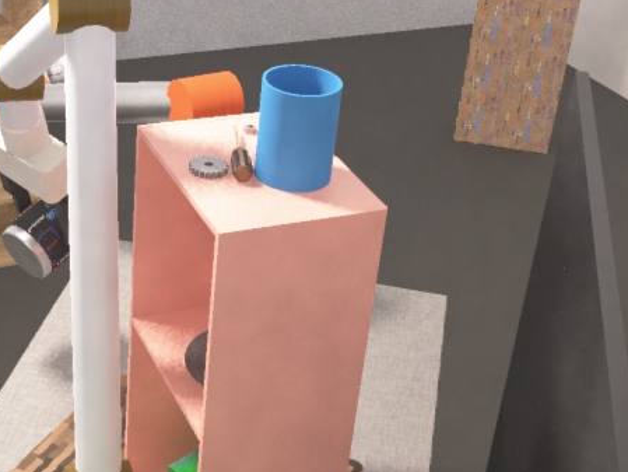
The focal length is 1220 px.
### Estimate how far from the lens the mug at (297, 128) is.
approx. 1.19m

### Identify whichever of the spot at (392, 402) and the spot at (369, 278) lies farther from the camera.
the spot at (392, 402)

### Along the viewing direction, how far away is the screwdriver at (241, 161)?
approx. 1.23m

